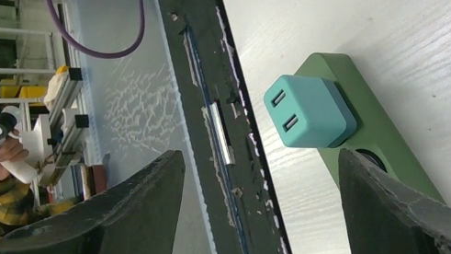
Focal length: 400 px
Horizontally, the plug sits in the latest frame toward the right.
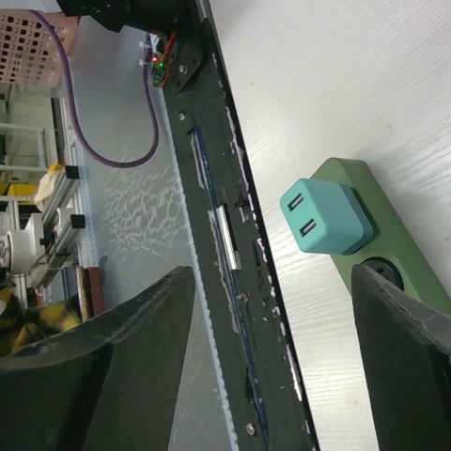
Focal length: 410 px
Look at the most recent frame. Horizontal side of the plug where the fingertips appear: left
